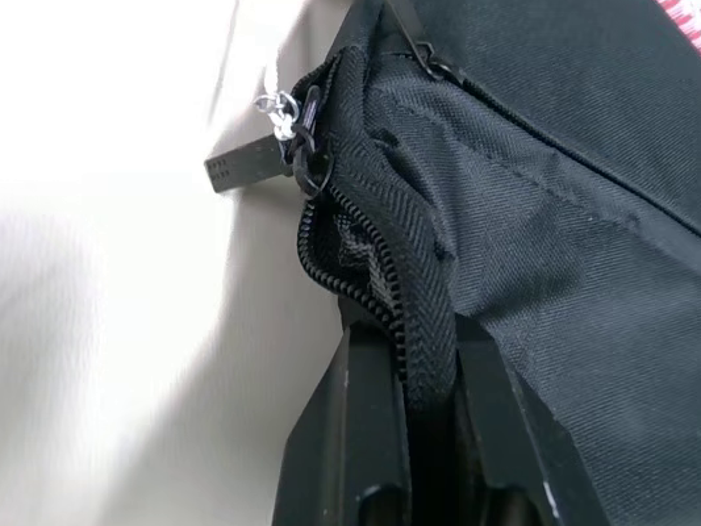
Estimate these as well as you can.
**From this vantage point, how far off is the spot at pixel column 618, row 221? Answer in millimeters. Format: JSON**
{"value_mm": 125}

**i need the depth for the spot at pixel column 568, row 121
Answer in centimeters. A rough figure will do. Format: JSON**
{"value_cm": 13}

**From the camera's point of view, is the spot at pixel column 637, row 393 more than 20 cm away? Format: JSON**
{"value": false}

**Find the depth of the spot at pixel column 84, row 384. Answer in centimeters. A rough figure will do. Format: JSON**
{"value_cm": 10}

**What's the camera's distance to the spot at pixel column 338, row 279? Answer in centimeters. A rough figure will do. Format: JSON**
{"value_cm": 9}

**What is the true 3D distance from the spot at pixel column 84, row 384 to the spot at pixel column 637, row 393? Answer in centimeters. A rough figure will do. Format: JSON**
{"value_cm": 12}

